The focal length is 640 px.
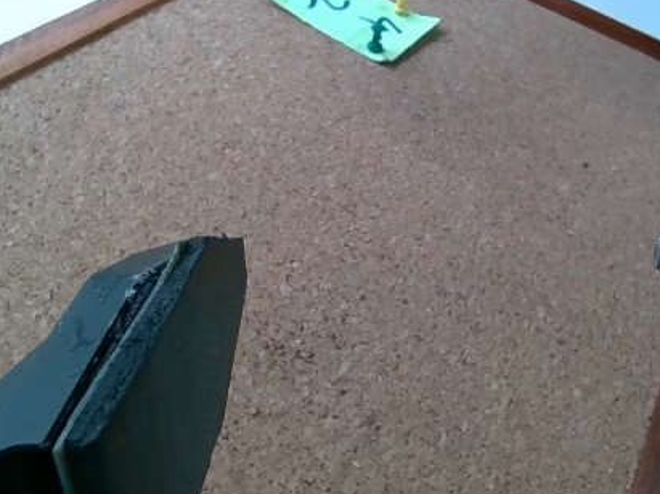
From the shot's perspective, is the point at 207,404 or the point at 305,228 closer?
the point at 207,404

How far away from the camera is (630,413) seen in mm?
194

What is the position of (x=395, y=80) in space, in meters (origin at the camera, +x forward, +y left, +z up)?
(0.291, -0.031, 0.078)

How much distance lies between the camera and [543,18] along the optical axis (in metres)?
0.349

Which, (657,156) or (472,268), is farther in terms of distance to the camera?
(657,156)

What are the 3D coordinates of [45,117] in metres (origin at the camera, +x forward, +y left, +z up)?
(0.247, 0.109, 0.050)

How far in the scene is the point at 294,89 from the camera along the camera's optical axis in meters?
0.278

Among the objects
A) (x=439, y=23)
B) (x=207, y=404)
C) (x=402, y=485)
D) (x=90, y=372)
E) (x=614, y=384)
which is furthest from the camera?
(x=439, y=23)

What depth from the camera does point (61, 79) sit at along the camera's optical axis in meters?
0.262

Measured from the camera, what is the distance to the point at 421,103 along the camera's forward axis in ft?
0.927

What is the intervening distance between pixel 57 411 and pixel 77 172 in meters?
0.187

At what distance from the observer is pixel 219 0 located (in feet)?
1.035

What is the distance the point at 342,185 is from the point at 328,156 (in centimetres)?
1.6

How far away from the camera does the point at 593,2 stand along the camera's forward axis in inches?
13.33

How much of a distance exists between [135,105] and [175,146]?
0.097 ft

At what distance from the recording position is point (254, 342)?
19.7 centimetres

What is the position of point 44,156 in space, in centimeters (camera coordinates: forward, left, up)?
(23.5, 10.3, 3.3)

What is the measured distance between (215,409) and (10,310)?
0.130m

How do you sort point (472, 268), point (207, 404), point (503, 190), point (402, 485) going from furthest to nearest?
point (503, 190)
point (472, 268)
point (402, 485)
point (207, 404)

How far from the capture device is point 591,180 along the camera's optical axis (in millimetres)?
262

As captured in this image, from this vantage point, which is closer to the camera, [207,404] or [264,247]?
[207,404]

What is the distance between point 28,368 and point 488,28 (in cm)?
32.0

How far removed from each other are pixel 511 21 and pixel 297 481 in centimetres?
27.7
